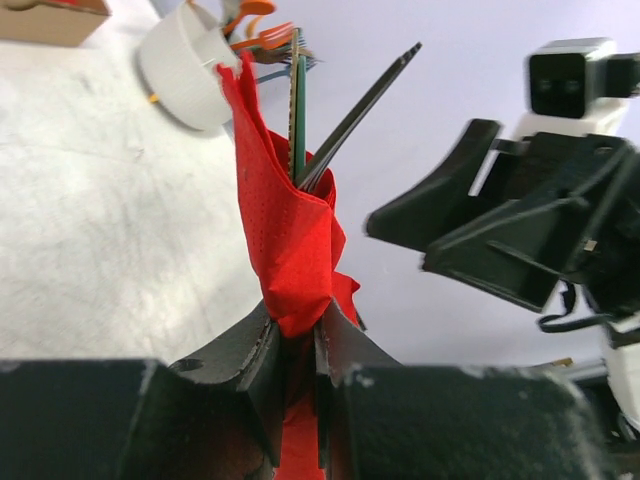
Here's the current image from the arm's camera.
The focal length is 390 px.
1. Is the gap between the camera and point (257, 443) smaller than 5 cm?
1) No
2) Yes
1)
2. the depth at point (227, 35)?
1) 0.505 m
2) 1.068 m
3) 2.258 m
1)
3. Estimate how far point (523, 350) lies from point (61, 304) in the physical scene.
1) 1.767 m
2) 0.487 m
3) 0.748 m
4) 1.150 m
3)
